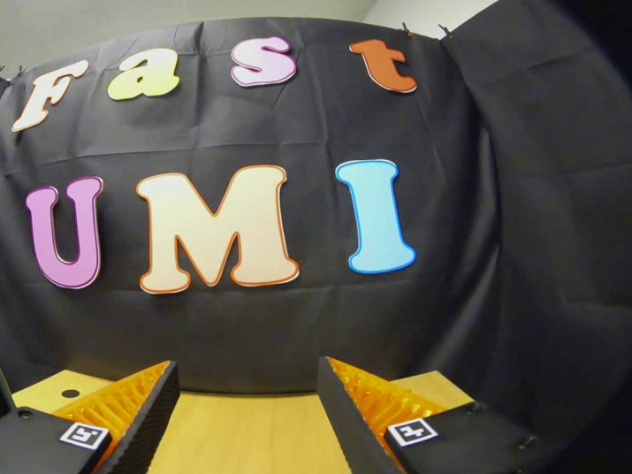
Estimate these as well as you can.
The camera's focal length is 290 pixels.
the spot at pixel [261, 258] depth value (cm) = 60.0
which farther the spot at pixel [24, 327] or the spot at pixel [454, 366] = spot at pixel [454, 366]
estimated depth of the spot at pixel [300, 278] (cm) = 61.9
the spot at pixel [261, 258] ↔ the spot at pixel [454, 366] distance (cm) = 71.9
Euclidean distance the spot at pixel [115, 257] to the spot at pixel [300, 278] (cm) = 42.9
